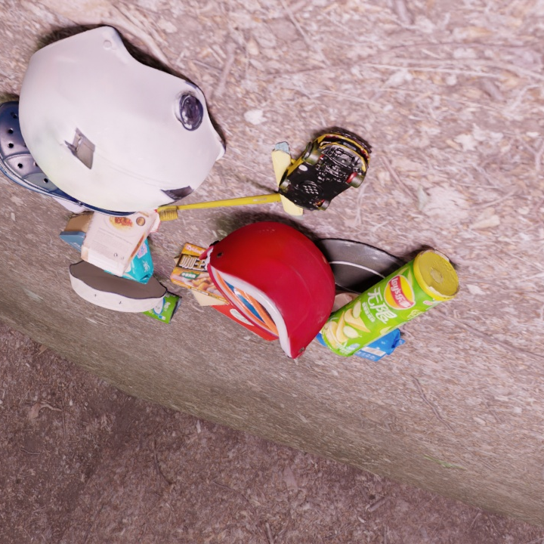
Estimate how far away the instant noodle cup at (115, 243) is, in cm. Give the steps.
Edges: (88, 226), (158, 226)
Real span across the view ≈ 11.5 cm
Apparent span = 158 − 88 = 70 px
Focal length ≈ 690 px
Distance from the camera = focal length × real span / apparent span = 690 × 11.5 / 70 = 113.4 cm
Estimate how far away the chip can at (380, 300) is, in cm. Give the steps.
Edges: (327, 347), (452, 264)
Real span across the view ≈ 21.0 cm
Apparent span = √((452 − 327)² + (347 − 264)²) = 150 px
Distance from the camera = focal length × real span / apparent span = 690 × 21.0 / 150 = 96.6 cm
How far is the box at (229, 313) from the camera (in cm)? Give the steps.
Edges: (191, 291), (277, 337)
Real span across the view ≈ 20.2 cm
Apparent span = √((277 − 191)² + (337 − 291)²) = 98 px
Distance from the camera = focal length × real span / apparent span = 690 × 20.2 / 98 = 142.2 cm
